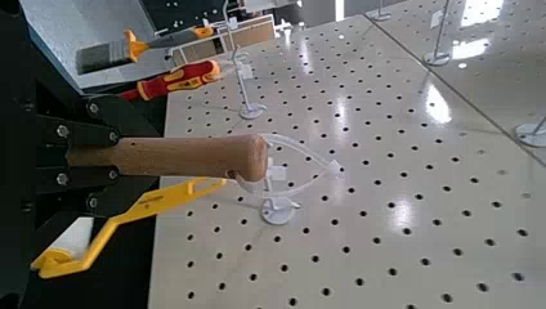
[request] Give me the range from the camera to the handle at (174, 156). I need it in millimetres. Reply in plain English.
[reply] About 109 mm from the camera.
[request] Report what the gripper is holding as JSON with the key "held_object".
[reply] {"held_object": "wooden handle"}
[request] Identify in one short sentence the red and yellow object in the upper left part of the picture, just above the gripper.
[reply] It is a screwdriver with a red and yellow handle.
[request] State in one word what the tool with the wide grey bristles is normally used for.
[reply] Painting
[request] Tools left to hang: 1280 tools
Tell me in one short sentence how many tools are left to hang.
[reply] There are 1280 tools left to hang.
